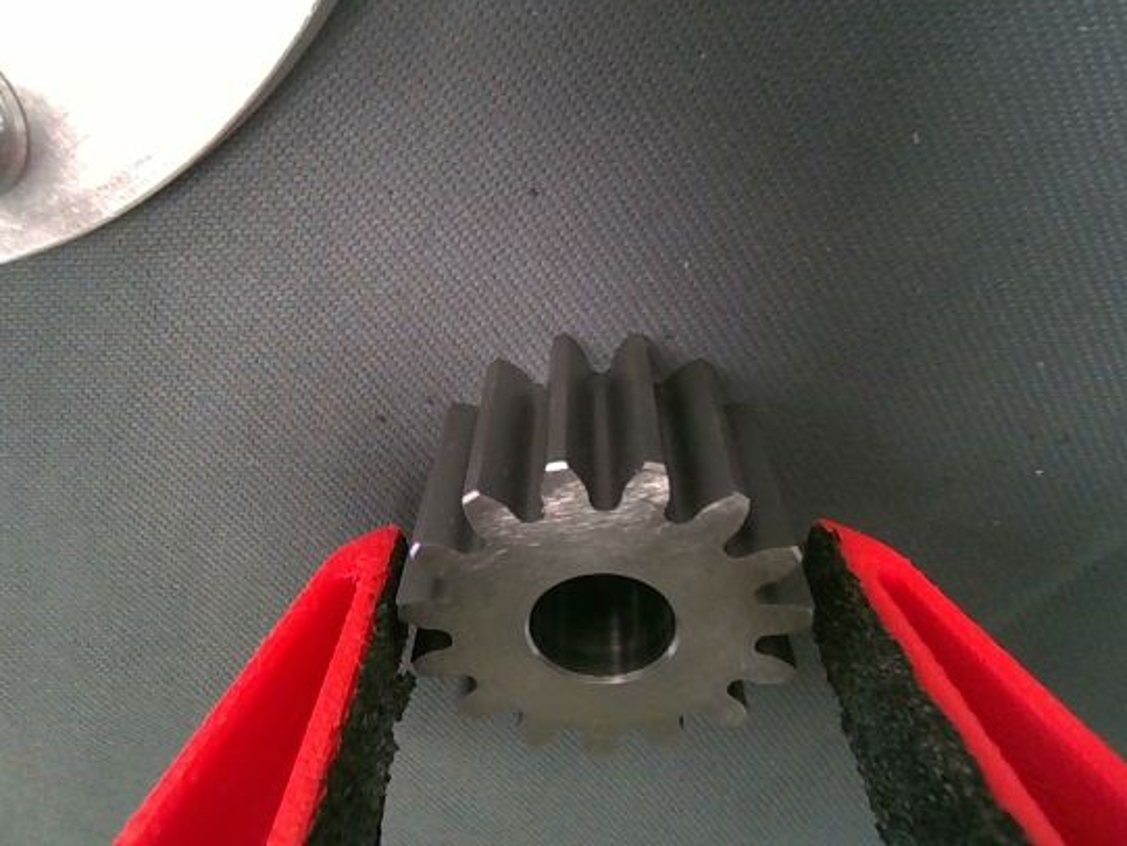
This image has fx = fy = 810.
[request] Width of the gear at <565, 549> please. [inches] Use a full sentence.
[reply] A gripper closing on the gear at <565, 549> needs an opening of about 1.4 in.
